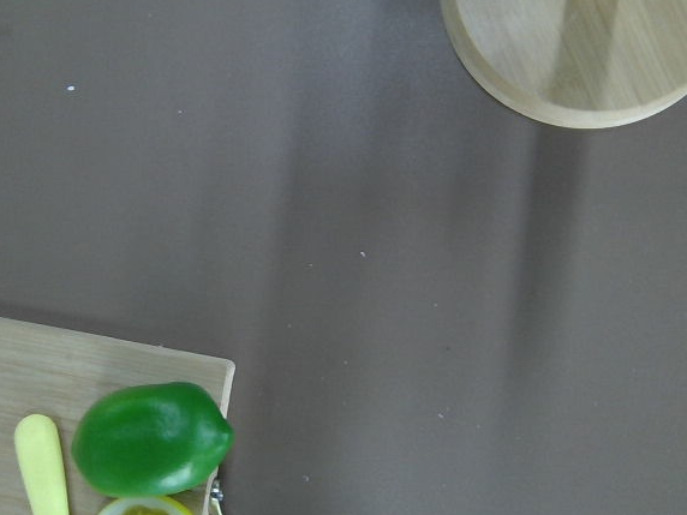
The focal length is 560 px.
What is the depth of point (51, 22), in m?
0.31
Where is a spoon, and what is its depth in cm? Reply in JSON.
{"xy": [36, 439], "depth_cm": 27.2}
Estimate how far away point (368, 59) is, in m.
0.29
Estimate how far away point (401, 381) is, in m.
0.29
